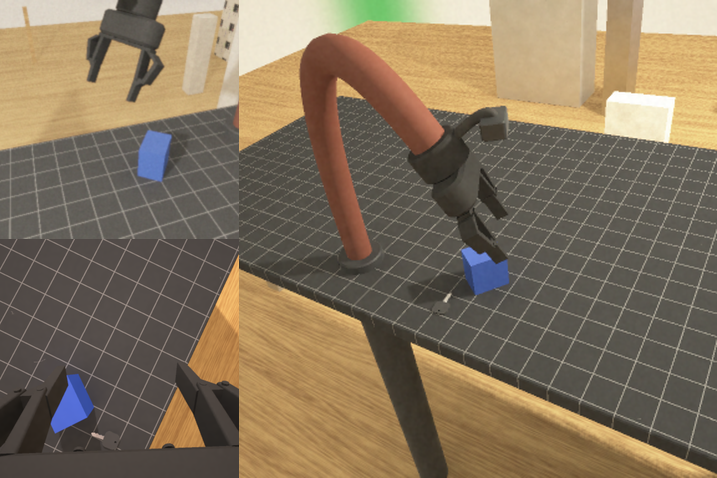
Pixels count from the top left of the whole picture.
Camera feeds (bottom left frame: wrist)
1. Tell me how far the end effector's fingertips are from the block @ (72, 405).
13 cm
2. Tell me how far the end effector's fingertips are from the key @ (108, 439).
20 cm
